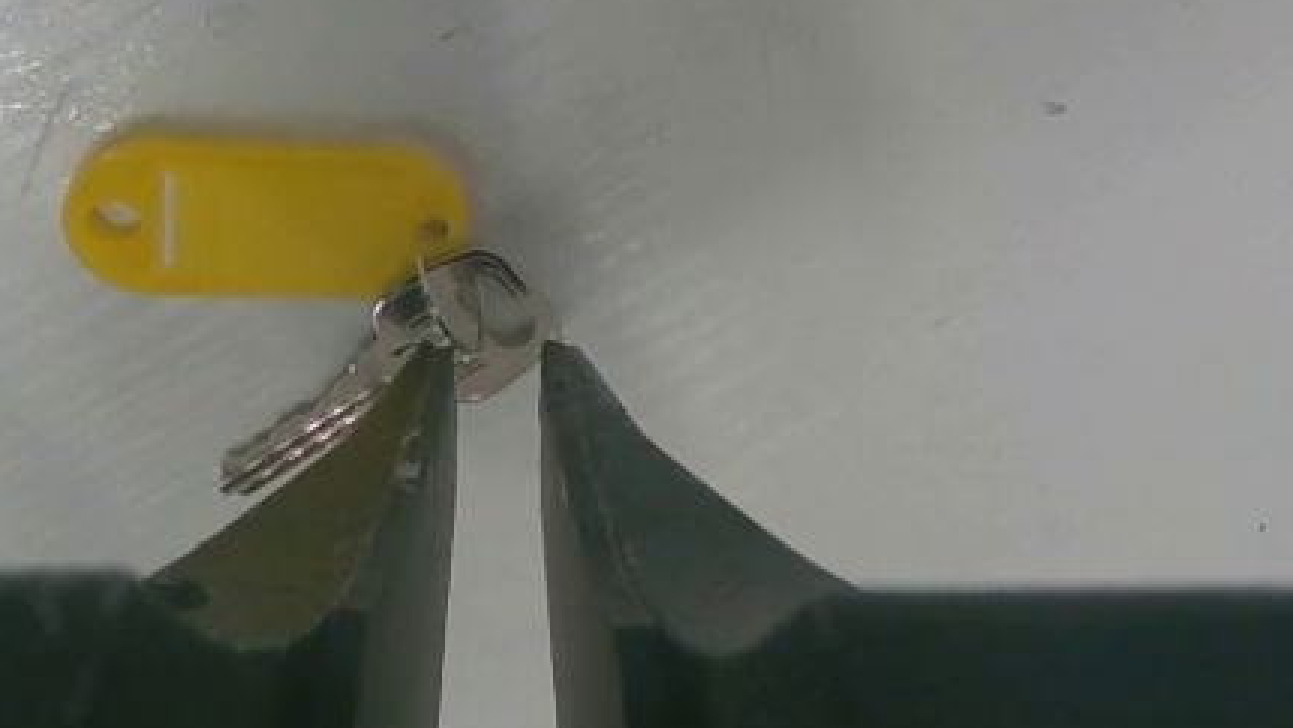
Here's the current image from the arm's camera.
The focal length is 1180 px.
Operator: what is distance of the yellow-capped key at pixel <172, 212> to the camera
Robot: The camera sees the yellow-capped key at pixel <172, 212> at a depth of 14.2 centimeters.
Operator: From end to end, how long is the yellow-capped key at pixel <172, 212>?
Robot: Physically, the yellow-capped key at pixel <172, 212> is about 4.9 centimeters in length.
